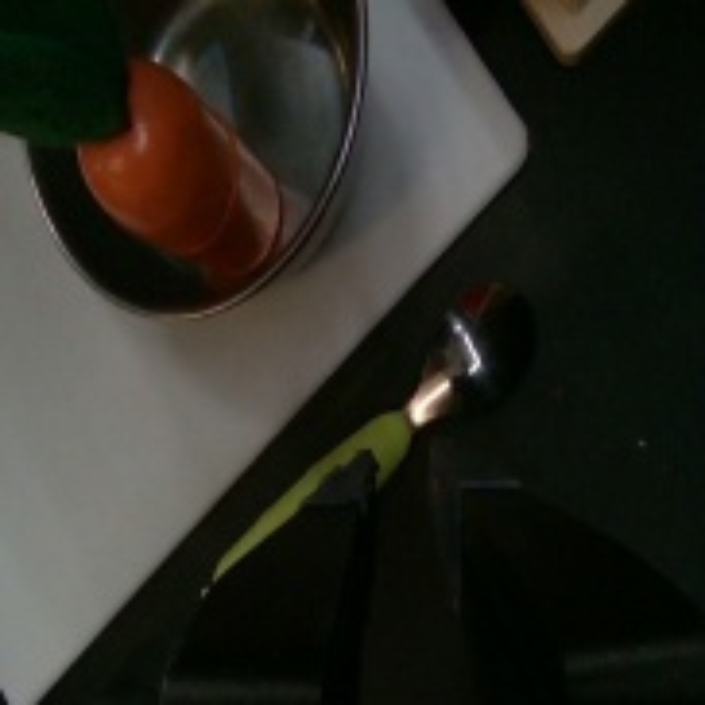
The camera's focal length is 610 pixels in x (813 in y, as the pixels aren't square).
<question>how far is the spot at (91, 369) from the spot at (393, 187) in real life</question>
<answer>About 132 mm</answer>
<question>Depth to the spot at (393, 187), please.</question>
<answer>About 220 mm</answer>
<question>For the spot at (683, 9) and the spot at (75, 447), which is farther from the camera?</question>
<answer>The spot at (75, 447)</answer>
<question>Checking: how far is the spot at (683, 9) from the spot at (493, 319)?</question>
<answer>About 98 mm</answer>
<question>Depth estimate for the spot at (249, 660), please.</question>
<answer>About 72 mm</answer>
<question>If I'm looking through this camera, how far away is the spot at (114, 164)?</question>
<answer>About 151 mm</answer>
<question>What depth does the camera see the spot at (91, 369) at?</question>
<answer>About 246 mm</answer>
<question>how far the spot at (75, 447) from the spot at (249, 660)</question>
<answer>About 200 mm</answer>
